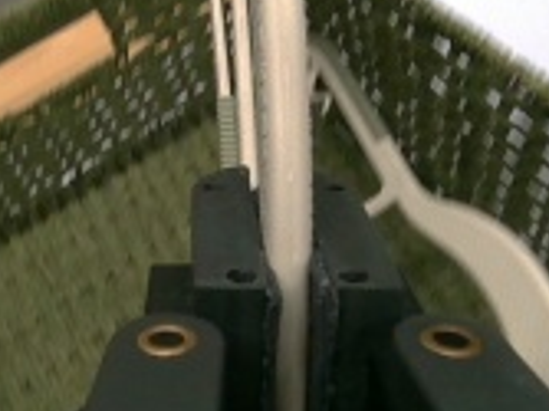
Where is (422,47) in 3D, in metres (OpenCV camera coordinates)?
(0.054, -0.059, 0.272)

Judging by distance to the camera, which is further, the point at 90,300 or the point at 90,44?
the point at 90,44

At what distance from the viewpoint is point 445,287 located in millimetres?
317

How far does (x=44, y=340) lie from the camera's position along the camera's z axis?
32.7cm

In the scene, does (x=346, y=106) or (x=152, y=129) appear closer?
(x=346, y=106)

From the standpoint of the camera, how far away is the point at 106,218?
360 millimetres

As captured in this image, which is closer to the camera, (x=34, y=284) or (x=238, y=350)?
(x=238, y=350)

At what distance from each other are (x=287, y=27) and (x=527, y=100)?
6.81 inches

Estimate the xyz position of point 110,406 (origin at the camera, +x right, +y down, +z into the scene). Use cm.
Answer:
(-1.5, 1.8, 6.2)

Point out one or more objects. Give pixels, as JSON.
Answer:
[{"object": "cream hanger", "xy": [277, 4]}]

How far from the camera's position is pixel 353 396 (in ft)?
0.275

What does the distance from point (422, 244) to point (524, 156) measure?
0.083 metres

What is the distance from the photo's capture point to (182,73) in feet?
1.214

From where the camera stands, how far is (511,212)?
28.5 cm

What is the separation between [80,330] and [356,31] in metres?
0.184

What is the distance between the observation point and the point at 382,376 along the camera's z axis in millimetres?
78

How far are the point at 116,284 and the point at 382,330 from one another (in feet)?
0.895

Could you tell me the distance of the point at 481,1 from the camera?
1.391 ft
